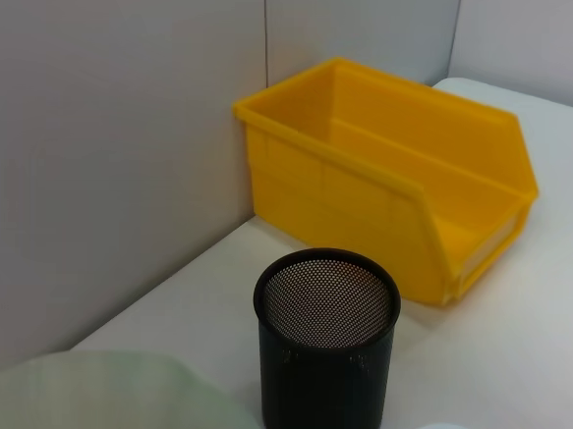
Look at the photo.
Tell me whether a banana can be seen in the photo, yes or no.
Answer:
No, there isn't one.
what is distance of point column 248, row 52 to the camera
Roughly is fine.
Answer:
49 cm.
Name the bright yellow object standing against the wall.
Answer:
It is an open-fronted storage bin.
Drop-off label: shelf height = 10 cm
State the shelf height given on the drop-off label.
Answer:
The shelf height is 10 cm.
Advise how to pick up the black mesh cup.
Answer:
Grip it gently around its sides or by the rim so the mesh doesn't get dented.
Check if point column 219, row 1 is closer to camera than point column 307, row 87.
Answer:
Yep.
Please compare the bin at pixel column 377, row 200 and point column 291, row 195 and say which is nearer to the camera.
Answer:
The bin at pixel column 377, row 200.
